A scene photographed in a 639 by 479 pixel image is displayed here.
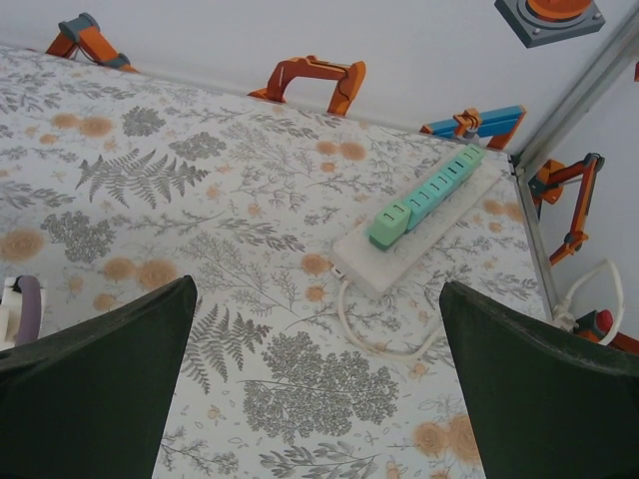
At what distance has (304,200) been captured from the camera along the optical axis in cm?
52.4

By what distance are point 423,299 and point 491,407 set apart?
376 millimetres

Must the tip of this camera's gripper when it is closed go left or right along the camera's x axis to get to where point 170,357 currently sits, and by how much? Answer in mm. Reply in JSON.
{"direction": "left", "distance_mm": 47}

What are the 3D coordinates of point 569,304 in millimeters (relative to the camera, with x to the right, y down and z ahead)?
(341, 92, 535)

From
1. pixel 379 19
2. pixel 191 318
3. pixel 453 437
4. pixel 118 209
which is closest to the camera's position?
pixel 191 318

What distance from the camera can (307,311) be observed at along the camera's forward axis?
0.436 m

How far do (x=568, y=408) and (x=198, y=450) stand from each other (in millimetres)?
348

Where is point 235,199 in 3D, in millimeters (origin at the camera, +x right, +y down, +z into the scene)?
(-111, -50, 505)

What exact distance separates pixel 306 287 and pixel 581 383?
390mm

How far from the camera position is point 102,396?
8.8 centimetres

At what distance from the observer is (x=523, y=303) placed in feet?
1.621

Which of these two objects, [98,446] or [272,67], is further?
[272,67]

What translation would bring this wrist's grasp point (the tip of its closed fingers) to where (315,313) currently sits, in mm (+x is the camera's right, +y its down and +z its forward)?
(-5, 65, 287)

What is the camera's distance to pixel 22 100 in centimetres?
53.4

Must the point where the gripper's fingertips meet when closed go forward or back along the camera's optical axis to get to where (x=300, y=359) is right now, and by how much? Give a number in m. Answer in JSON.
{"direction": "forward", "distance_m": 0.255}

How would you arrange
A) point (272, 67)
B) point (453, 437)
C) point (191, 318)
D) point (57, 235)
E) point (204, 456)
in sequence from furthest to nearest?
point (272, 67)
point (57, 235)
point (453, 437)
point (204, 456)
point (191, 318)

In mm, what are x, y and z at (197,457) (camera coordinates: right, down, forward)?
(-108, 192, 340)

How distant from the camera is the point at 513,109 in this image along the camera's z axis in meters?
0.628

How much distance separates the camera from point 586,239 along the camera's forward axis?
0.536 metres

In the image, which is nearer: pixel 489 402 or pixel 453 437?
pixel 489 402

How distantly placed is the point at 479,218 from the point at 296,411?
372mm

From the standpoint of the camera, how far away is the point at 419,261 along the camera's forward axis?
50.2 centimetres

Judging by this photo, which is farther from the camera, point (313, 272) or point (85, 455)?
point (313, 272)

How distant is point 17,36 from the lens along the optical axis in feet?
1.993

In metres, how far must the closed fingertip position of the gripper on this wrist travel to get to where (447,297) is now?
0.048

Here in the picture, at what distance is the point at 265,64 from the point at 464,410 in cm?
54.8

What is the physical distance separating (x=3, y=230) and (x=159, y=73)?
343 mm
